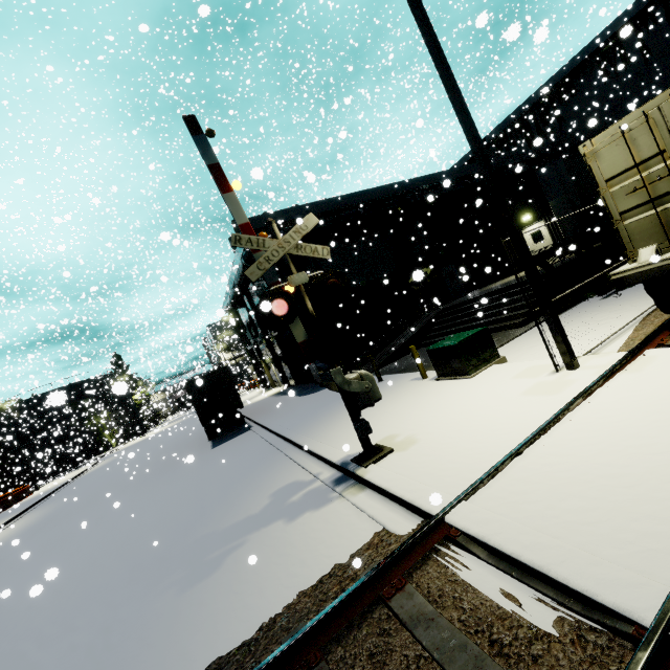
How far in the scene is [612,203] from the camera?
6809mm

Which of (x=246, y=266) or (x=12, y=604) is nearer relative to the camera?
(x=12, y=604)

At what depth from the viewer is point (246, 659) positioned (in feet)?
11.5

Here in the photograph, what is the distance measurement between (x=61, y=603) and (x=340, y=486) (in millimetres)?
6300

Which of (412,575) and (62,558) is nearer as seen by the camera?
(412,575)

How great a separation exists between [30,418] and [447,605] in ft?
218

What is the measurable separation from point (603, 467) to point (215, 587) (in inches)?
219

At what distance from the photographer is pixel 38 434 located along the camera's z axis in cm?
4981

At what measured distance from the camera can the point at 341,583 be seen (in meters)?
3.97

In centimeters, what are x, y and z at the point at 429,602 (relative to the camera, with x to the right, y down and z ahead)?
(91, 258, 323)

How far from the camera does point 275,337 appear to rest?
1069 inches

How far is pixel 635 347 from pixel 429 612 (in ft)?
19.9

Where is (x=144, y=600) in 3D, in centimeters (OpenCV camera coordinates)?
(-319, 446, 563)

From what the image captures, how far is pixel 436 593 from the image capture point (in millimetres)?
3305

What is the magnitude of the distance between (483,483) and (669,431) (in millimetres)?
2136

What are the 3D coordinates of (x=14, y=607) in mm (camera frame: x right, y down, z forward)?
(-7412, 6299, 7738)

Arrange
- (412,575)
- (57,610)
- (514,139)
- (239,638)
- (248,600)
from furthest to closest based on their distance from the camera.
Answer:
(514,139) → (57,610) → (248,600) → (239,638) → (412,575)

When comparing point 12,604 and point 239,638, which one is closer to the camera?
point 239,638

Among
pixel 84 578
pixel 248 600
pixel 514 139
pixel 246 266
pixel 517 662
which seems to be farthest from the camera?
pixel 514 139

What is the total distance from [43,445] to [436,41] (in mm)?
66485

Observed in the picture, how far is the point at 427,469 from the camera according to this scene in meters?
5.32

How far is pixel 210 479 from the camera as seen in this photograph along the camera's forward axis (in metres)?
11.3

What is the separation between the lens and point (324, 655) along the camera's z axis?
315 cm
